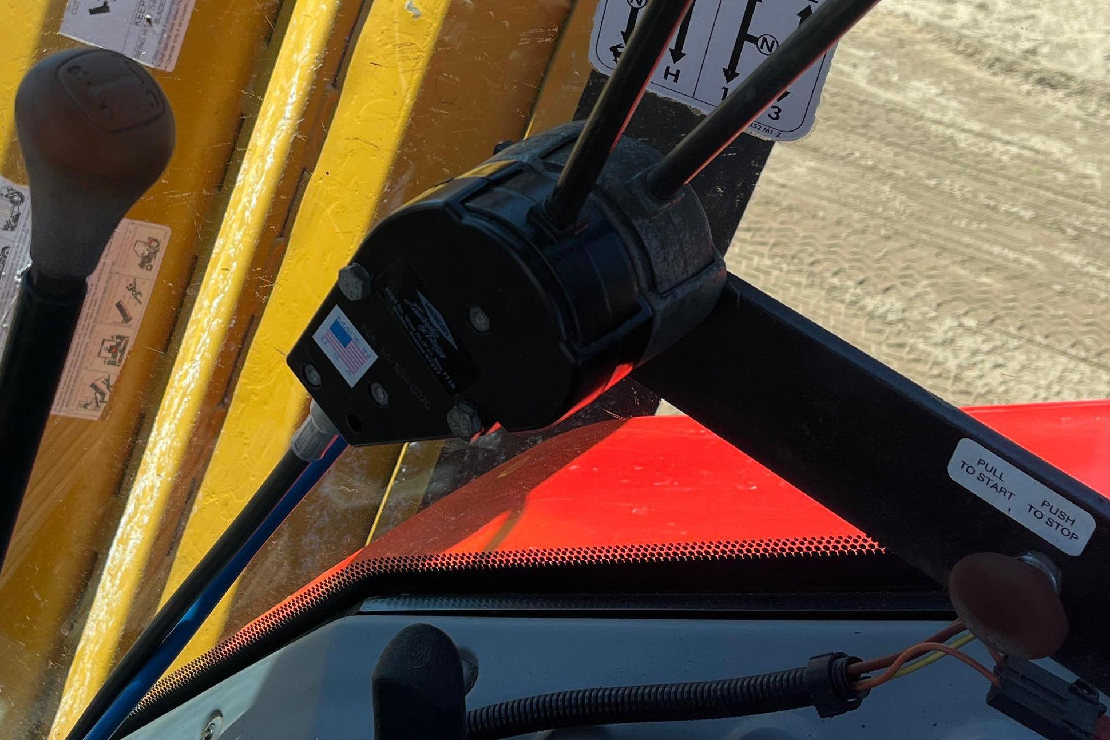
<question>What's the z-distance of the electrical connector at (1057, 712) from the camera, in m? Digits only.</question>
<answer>0.840</answer>
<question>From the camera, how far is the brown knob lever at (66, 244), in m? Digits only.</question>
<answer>0.682</answer>
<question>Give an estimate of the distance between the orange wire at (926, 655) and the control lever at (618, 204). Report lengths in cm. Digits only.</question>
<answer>22.2</answer>
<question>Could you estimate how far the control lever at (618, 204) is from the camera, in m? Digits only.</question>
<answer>0.784</answer>
